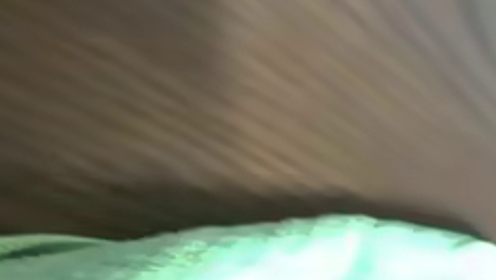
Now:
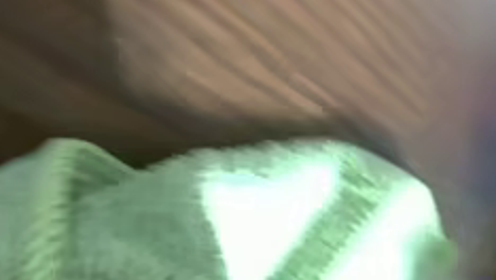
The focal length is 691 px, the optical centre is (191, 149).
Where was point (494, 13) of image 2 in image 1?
out of view
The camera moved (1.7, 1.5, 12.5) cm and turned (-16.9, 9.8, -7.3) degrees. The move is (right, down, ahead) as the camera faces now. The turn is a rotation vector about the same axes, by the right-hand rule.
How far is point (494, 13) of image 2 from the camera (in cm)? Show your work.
In image 1: out of view, so can't triangulate
Depth ≈ 29.7 cm
